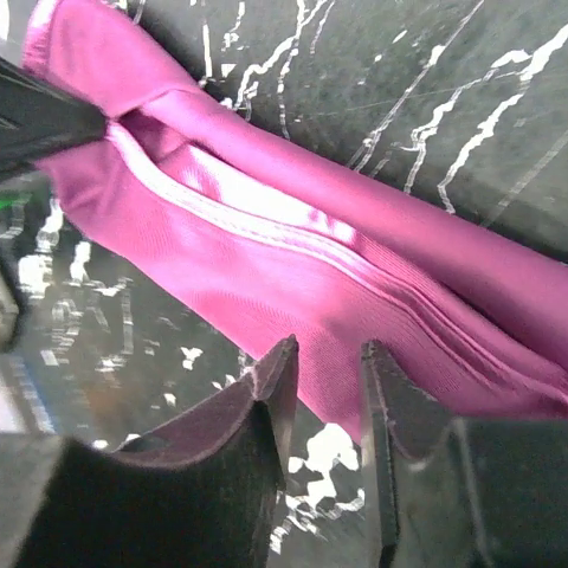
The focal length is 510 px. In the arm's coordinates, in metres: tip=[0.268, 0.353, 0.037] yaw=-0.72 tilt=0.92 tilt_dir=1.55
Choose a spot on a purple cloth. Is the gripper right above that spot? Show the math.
Purple cloth: at (294, 249)
Spot straight below the gripper: (353, 339)
Offset right in the picture ~ -0.021 m
Offset up in the picture ~ 0.027 m
Picture right, in the arm's axes = (cos(yaw), sin(yaw)) = (cos(-0.72), sin(-0.72)) = (0.752, -0.659)
Picture up, in the arm's axes = (-sin(yaw), cos(yaw)) = (0.659, 0.752)
Move = offset right * picture right + offset up * picture up = -0.021 * (0.752, -0.659) + 0.027 * (0.659, 0.752) = (0.002, 0.034) m
Goal = tip + move = (0.268, 0.353) + (0.002, 0.034) = (0.270, 0.387) m
Length of the move = sqrt(0.002**2 + 0.034**2) = 0.034 m
Lined up (within 0.02 m)? 0.034 >= 0.02, so no
